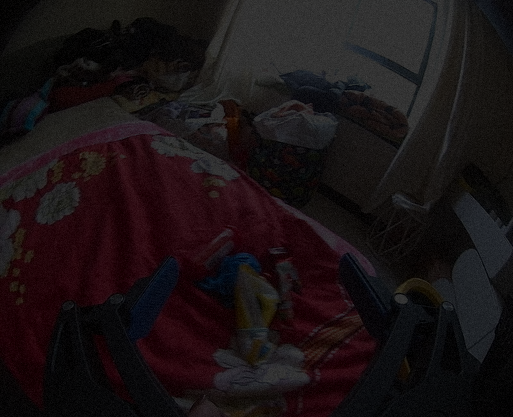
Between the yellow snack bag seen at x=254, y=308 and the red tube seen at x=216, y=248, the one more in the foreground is the yellow snack bag.
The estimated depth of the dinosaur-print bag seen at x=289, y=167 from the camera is 113.1 cm.
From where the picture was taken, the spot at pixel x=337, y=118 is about 125.1 cm away.
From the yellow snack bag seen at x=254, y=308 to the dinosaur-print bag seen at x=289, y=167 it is 101.2 cm.
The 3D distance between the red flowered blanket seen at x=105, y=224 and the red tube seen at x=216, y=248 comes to 17.0 cm.
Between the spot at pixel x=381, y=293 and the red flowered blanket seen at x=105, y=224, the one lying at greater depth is the red flowered blanket seen at x=105, y=224.
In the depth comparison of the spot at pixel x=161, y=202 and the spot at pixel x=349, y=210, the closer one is the spot at pixel x=161, y=202.
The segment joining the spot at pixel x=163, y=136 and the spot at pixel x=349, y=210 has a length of 142.1 cm.
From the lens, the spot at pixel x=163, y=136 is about 50.5 cm away.
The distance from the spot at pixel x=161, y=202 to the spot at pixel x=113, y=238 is 10.3 cm.
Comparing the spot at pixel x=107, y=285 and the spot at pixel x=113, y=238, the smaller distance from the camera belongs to the spot at pixel x=107, y=285.
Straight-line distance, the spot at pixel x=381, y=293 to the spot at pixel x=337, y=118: 145.4 cm.
